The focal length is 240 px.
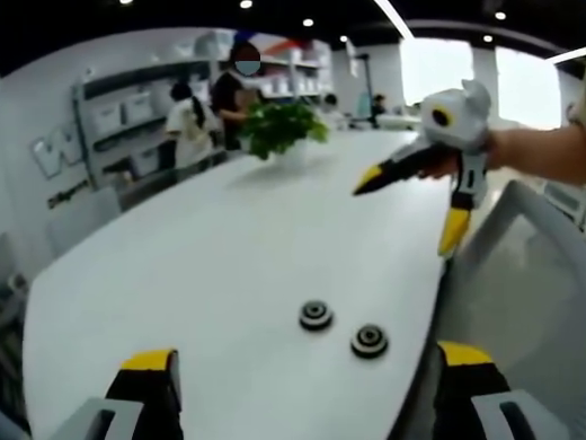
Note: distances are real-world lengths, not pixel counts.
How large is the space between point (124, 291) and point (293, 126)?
0.74m

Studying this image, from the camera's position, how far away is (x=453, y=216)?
0.22 meters

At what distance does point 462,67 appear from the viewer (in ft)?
10.33

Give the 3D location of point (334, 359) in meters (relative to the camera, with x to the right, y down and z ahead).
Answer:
(0.047, 0.161, 0.242)

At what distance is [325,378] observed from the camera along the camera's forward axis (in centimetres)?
22.1

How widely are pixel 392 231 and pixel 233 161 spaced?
3.618 ft

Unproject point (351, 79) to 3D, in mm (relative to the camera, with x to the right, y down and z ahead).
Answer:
(1196, -3022, 4392)

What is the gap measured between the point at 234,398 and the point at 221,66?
2.98m

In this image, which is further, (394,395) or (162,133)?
(162,133)

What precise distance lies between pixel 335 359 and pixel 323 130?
2.730 feet

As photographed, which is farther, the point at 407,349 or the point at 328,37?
the point at 328,37

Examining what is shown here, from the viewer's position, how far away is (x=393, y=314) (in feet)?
0.93

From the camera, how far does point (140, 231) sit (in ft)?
2.24

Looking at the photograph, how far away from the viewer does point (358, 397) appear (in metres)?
0.19

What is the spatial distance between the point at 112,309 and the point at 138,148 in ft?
8.04

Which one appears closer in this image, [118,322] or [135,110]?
[118,322]

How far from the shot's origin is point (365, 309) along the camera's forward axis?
301 millimetres

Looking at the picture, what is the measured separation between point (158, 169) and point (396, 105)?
4.63m

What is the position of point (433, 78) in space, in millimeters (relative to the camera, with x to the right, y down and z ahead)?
(2787, -2959, 3645)

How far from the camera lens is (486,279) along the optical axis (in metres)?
0.24

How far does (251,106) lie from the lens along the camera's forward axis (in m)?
0.92

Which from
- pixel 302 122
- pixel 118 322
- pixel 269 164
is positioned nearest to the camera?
pixel 118 322

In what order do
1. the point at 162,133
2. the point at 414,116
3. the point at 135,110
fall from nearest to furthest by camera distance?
the point at 135,110
the point at 162,133
the point at 414,116
